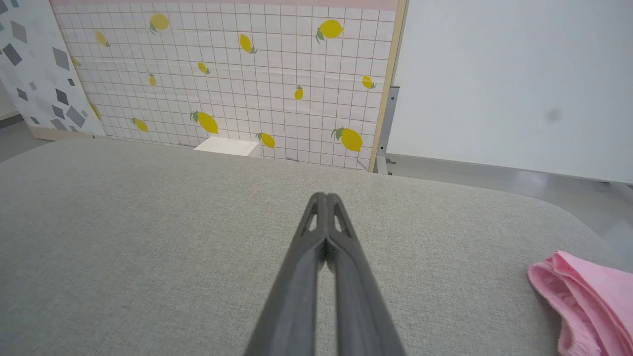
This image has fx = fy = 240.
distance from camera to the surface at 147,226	0.293 meters.
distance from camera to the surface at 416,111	0.976 meters.
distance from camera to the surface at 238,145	0.970 meters.
